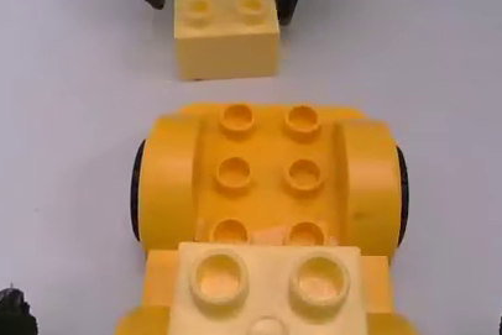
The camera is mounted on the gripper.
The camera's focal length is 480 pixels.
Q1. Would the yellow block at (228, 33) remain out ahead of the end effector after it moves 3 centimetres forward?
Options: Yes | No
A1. Yes

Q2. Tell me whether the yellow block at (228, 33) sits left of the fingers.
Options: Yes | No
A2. Yes

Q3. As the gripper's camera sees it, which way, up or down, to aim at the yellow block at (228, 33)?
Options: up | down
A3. up

